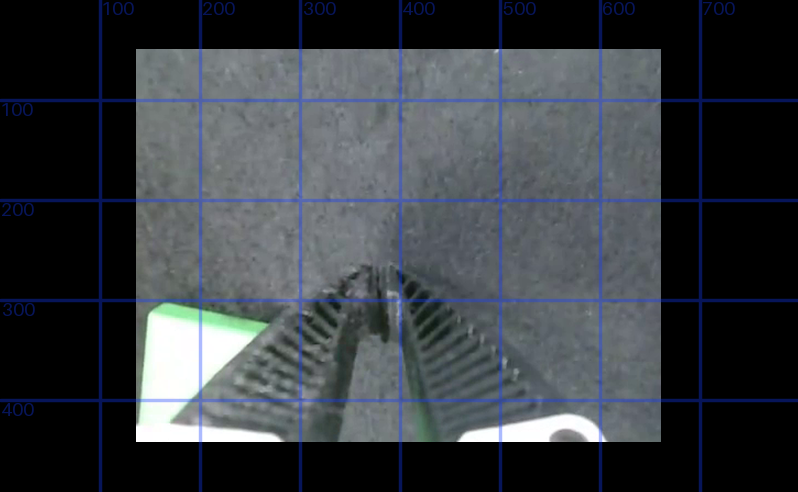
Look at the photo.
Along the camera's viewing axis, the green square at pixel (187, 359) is 129 mm out.
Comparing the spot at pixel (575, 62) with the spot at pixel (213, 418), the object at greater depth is the spot at pixel (575, 62).
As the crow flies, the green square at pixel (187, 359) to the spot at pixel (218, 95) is 66 mm.
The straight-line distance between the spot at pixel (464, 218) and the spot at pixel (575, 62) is 45 mm.
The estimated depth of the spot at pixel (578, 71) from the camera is 113 mm.
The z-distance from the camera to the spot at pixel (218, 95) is 120 mm.
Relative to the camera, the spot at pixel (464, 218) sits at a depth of 124 mm.
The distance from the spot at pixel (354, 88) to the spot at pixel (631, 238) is 77 mm.
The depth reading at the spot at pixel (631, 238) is 123 mm.
